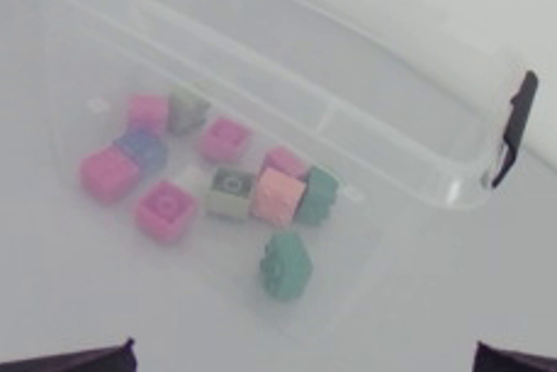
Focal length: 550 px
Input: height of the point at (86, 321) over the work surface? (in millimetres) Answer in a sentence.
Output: Its height is 0mm.
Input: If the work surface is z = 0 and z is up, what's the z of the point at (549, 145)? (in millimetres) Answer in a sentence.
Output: Its height is 18mm.
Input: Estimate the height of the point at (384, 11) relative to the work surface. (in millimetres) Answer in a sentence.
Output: It's 159mm up.
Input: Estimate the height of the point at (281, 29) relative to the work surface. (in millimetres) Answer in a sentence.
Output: It's 111mm up.
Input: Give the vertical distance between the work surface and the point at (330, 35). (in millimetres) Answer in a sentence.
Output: It's 124mm up.
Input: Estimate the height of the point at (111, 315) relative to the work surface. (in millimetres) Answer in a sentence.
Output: It's 0mm up.
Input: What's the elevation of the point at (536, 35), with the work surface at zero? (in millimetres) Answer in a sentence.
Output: It's 124mm up.
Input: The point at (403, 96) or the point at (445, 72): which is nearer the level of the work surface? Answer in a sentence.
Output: It's the point at (403, 96).
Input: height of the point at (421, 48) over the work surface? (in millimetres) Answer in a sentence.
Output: It's 147mm up.
